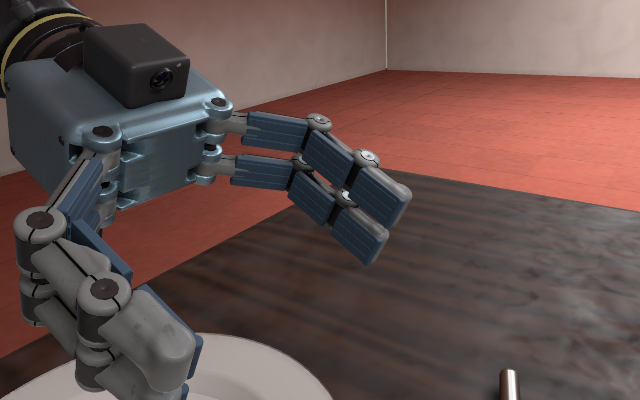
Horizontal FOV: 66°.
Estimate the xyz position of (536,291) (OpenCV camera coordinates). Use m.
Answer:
(0.213, 0.090, 0.482)

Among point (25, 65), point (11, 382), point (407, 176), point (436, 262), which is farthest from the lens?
point (407, 176)

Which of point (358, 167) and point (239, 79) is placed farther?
point (239, 79)

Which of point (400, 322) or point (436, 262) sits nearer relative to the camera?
point (400, 322)

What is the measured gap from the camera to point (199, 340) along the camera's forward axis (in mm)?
144

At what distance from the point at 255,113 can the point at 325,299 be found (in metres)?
0.286

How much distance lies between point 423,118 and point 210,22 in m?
2.252

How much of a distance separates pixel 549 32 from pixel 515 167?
146.05 inches

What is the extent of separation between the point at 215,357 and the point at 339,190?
0.208 meters

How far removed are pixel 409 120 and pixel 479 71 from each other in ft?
9.120

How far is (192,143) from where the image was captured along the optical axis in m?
0.239

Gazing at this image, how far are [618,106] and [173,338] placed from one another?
16.574 feet

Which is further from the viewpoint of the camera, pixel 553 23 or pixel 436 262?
pixel 553 23

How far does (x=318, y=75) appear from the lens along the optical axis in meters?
6.203

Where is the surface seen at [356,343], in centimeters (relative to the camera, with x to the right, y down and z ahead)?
(3.2, 12.5, 42.7)

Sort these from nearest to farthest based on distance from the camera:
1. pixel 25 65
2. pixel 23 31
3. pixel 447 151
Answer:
pixel 25 65
pixel 23 31
pixel 447 151

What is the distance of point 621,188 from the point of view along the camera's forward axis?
2631mm

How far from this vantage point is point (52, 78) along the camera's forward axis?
0.210 metres

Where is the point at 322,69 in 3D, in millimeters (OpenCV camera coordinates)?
(32, -1663, 6244)

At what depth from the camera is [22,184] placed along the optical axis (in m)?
3.347

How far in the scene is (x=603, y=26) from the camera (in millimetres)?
5534

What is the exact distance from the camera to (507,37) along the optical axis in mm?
6195

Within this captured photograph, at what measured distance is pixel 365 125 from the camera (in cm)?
427.3
